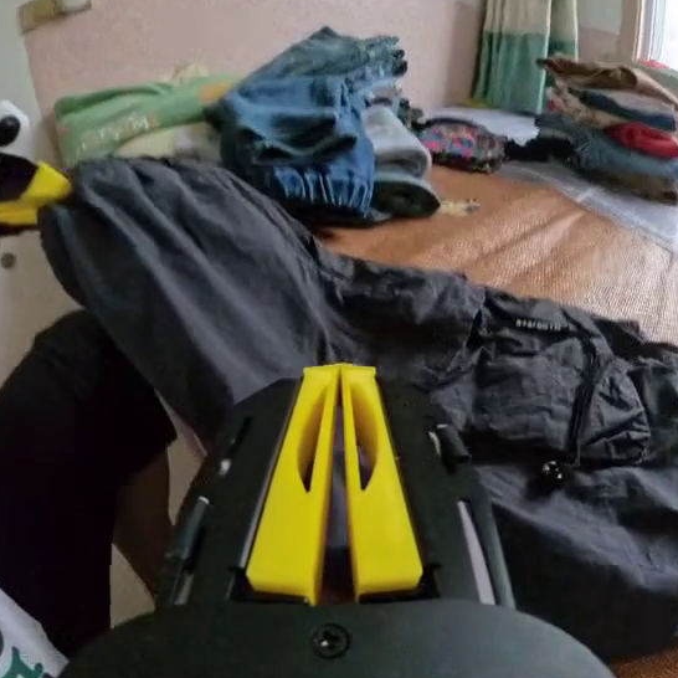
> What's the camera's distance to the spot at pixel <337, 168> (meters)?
0.58 m
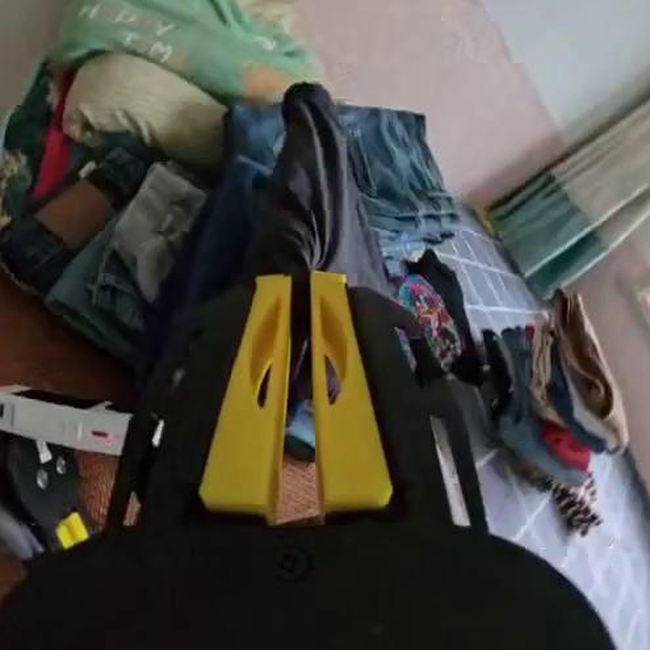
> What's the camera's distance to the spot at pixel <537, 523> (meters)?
1.05 m
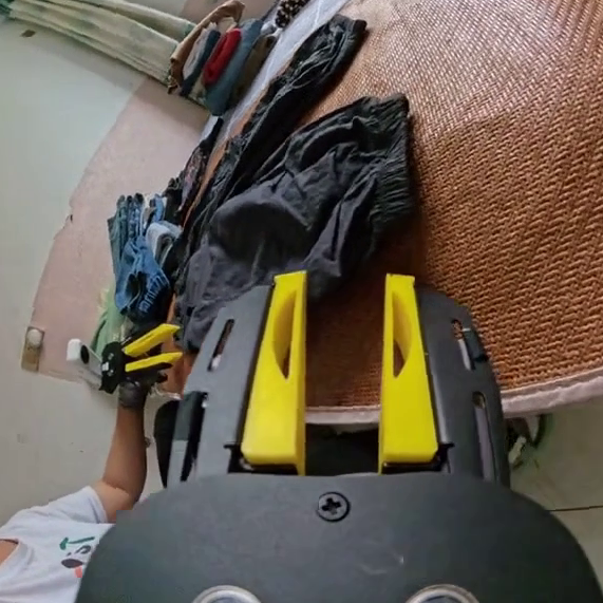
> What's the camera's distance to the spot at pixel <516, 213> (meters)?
0.14 m
